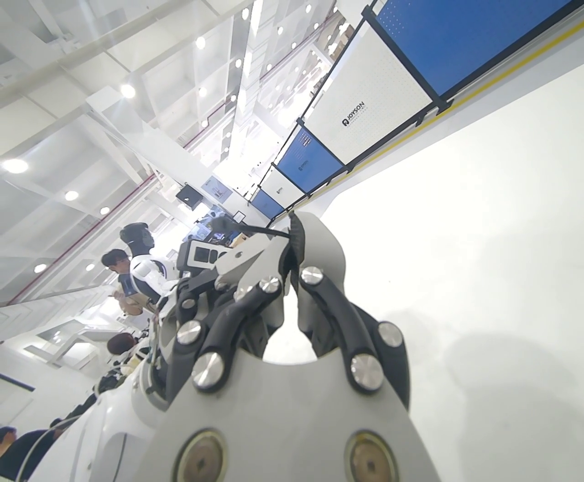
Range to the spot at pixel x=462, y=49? 157.9 cm
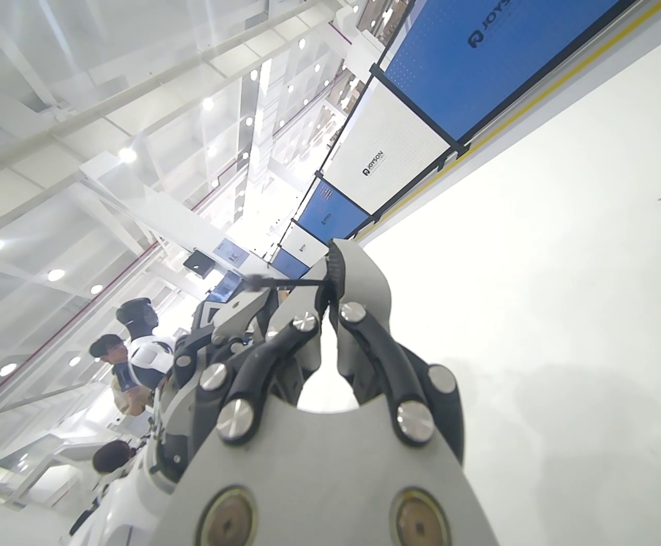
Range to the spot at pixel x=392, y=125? 220.0 cm
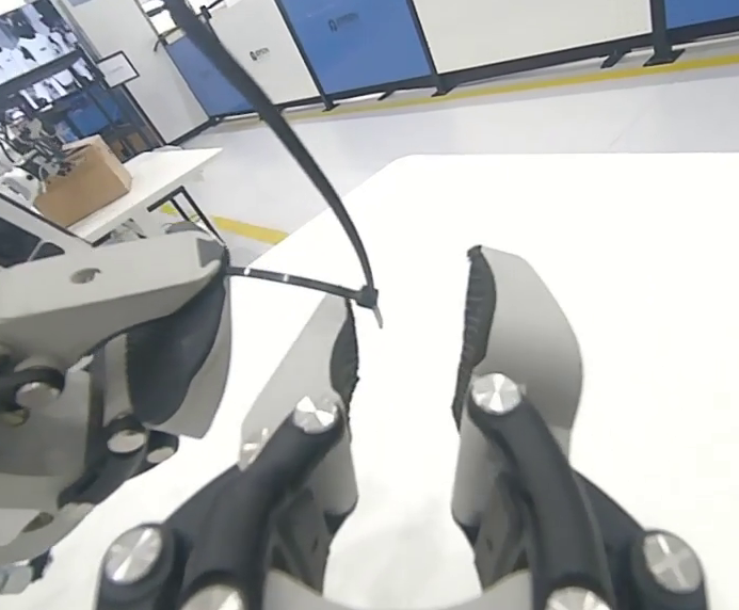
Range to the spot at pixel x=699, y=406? 22.3 cm
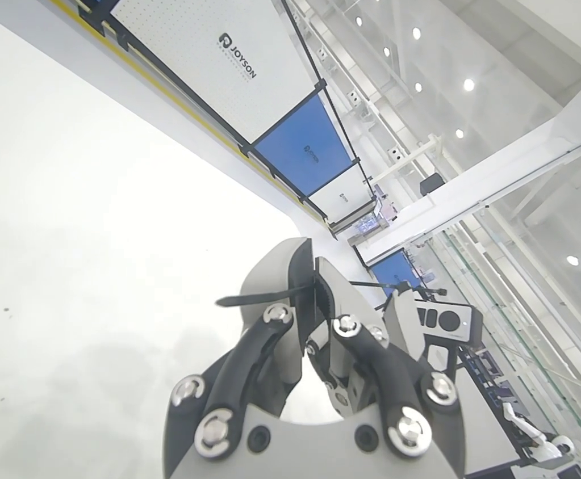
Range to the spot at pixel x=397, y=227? 355.9 cm
